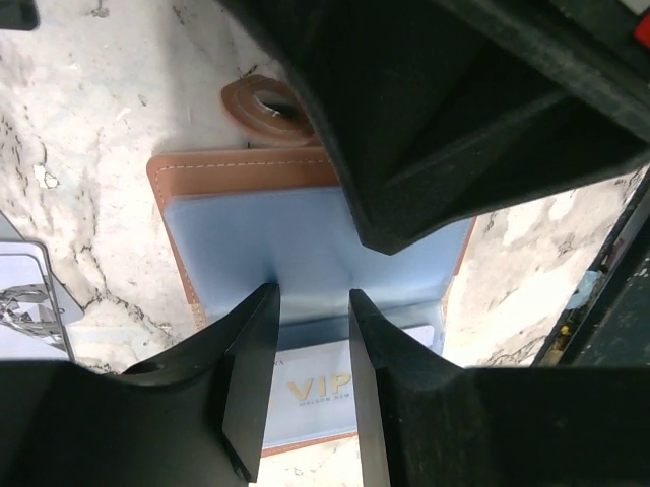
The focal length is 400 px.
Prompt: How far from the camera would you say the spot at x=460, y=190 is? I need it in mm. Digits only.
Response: 98

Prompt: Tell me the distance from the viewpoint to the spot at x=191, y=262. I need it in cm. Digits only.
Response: 13.2

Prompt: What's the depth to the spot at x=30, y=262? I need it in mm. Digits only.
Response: 128

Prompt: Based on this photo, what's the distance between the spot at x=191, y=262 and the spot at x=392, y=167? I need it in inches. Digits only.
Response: 3.0

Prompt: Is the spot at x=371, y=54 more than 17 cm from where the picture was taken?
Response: no

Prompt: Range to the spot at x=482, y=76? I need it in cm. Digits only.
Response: 7.1

